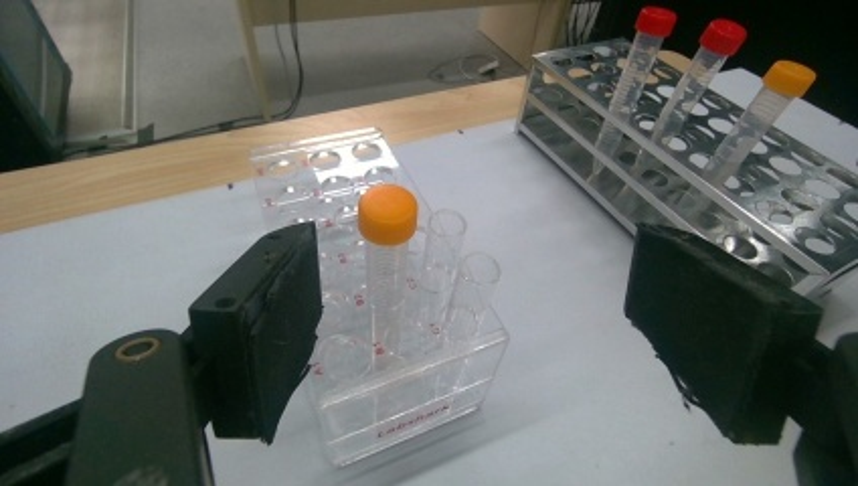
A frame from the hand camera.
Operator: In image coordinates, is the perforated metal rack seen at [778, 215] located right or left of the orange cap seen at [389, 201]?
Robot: right
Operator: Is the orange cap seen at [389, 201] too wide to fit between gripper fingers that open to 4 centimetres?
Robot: no
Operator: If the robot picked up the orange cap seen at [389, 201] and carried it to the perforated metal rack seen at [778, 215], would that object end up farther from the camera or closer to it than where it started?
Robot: farther
